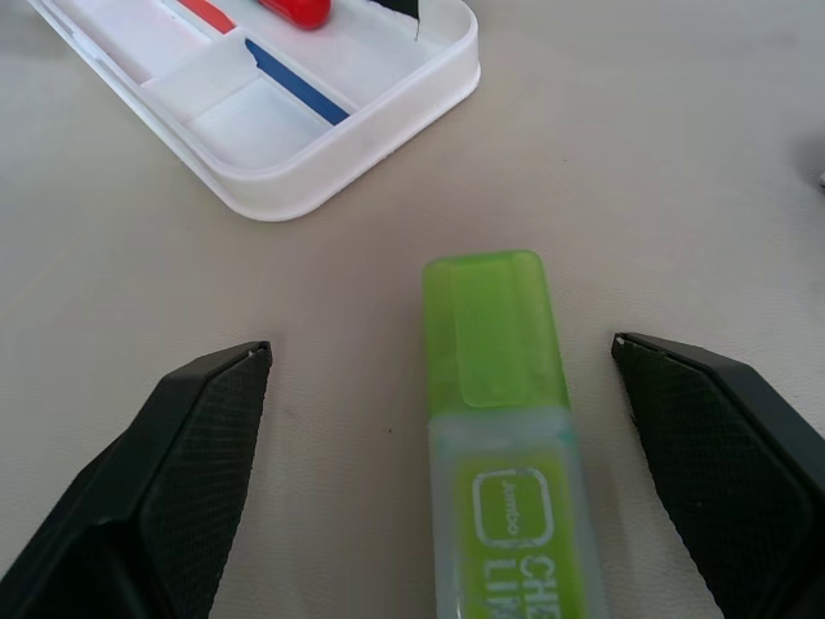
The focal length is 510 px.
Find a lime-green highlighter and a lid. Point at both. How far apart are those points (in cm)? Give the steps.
Lime-green highlighter: pixel (511, 521), depth: about 7.1 cm
Lid: pixel (494, 357), depth: about 8.4 cm
Offset across the image: about 2.2 cm
Depth offset = 8.4 - 7.1 = 1.3 cm
Distance = sqrt(offset across the image^2 + depth offset^2) = sqrt(2.2^2 + 1.3^2) = 2.6 cm
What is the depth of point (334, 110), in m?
0.14
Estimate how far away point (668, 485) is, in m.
0.08
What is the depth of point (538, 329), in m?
0.09
